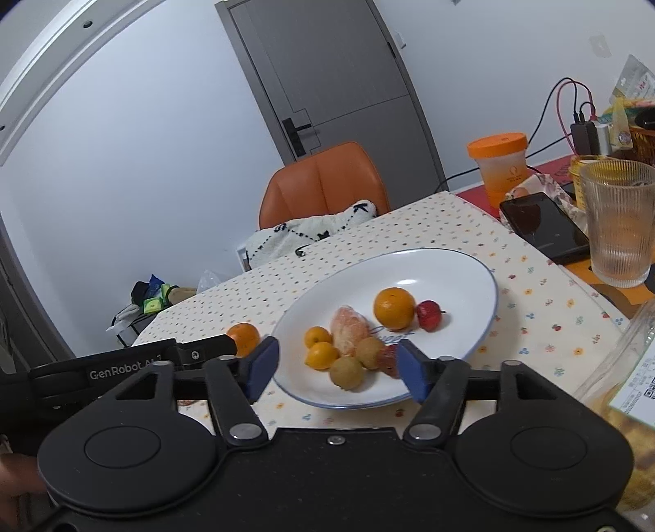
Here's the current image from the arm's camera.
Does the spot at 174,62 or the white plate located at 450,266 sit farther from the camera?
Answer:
spot at 174,62
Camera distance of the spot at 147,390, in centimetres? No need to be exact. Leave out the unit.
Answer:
7
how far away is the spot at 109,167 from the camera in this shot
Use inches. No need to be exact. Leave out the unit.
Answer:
60
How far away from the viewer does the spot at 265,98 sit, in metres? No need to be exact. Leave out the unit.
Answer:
1.51
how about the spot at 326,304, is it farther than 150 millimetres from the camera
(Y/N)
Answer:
Y
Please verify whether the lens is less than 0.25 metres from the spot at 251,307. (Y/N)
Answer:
N
